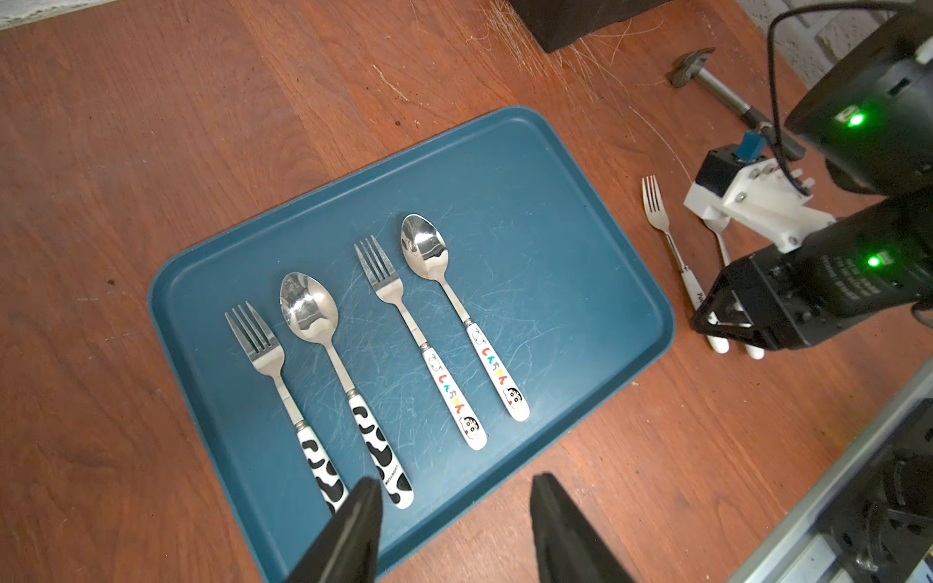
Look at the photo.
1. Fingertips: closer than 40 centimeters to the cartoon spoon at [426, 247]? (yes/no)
Yes
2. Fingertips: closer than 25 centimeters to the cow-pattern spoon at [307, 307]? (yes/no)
Yes
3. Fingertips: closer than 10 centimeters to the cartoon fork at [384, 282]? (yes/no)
No
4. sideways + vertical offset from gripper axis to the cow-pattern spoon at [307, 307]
Left by 11.4 centimeters, down by 3.0 centimeters
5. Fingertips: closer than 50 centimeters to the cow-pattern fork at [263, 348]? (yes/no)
Yes
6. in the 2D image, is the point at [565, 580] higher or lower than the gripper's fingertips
Lower
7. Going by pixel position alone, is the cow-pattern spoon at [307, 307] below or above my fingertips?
Above
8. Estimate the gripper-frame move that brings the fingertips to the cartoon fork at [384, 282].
Left by 6.4 centimeters, down by 2.6 centimeters, forward by 18.4 centimeters
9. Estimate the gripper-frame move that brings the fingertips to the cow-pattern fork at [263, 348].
Left by 15.1 centimeters, down by 5.8 centimeters, forward by 14.2 centimeters
